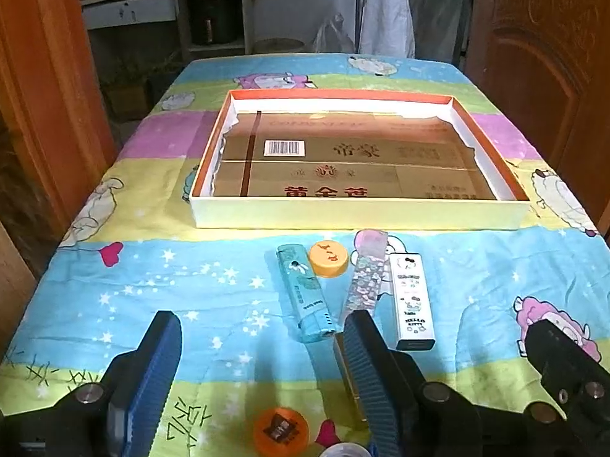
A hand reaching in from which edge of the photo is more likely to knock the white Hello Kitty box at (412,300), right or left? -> Right.
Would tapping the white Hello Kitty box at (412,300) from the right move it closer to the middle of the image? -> Yes.
